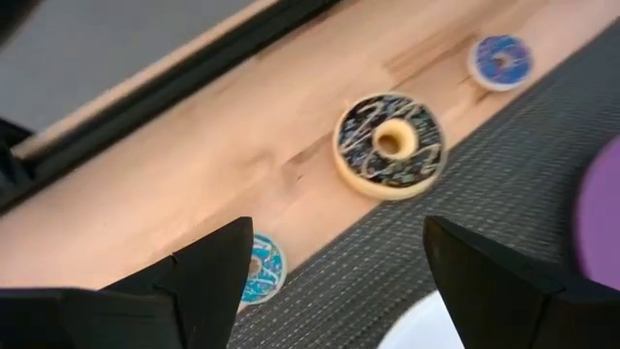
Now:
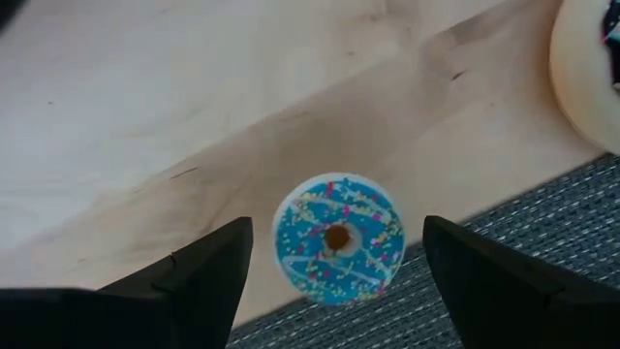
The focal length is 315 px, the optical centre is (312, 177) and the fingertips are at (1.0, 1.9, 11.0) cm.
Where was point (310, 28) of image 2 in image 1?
[225, 170]
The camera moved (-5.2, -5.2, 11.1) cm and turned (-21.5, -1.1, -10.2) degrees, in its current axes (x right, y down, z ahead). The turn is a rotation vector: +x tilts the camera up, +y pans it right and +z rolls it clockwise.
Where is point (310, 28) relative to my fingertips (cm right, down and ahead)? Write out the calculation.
In image 1: (225, 170)
Lens distortion: small
Without the rotation = (225, 170) rotated by (21.5, 1.1, 10.2) degrees = (238, 29)
Disparity in x = 238 - 310 = -72 px
Pixels from centre = 238 - 312 = -74 px
Depth = (focal length · move right - pixels from centre · move ahead) / disparity = (315 · (-5.2) - (-74) · 11.1) / (-72) = (-1638 - (-821.4)) / (-72) = -816.6 / (-72) = 11.3 cm
Right of the camera = (x - centre x) · depth / focal length = (310 - 312) · 11.3 / 315 = -0.1 cm
Down from the camera = (y - centre y) · depth / focal length = (28 - 177) · 11.3 / 315 = -5.3 cm
Offset = (right, down, depth) - fingertips = (-0.1, -5.3, 11.3) - (1.0, 1.9, 11.0) = (-1.1, -7.2, 0.3) cm
Between the fingers? no
